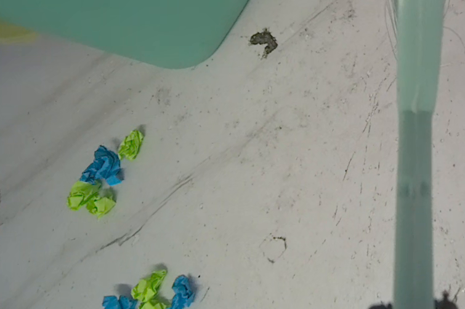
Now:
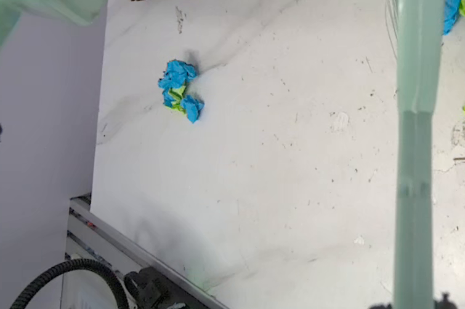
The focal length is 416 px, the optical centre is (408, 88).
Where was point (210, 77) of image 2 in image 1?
out of view
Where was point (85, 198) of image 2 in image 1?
out of view
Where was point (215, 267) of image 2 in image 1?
out of view
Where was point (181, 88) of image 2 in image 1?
out of view
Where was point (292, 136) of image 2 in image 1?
out of view
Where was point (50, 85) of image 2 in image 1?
out of view
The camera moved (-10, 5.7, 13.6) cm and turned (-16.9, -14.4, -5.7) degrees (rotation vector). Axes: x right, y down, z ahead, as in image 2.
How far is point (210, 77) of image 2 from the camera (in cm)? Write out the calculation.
Match in image 1: out of view, so can't triangulate
Estimated depth: about 39.6 cm
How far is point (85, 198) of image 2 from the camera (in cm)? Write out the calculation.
Match in image 1: out of view, so can't triangulate
Estimated depth: about 57.3 cm
